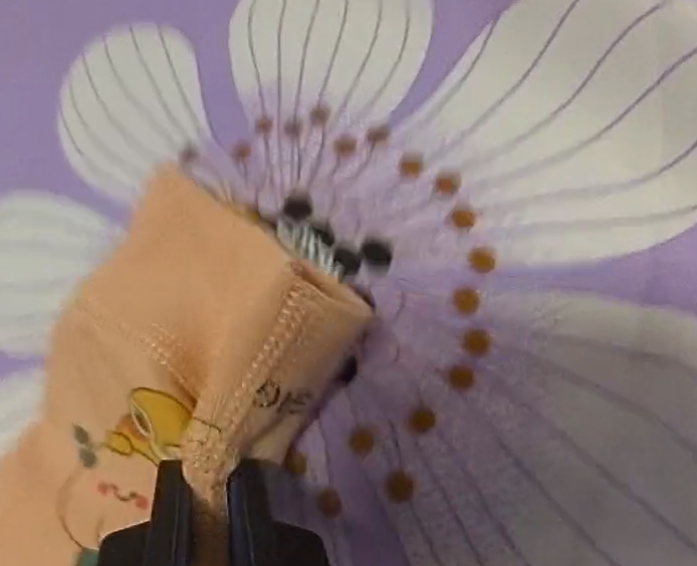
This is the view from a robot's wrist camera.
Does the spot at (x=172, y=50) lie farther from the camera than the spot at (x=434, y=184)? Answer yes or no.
Yes
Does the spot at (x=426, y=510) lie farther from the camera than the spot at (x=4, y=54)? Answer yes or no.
No
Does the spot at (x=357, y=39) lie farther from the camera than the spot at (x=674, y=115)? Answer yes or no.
Yes
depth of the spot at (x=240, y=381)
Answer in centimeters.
10.7 cm
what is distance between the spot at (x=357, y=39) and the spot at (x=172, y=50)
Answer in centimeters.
6.8 cm
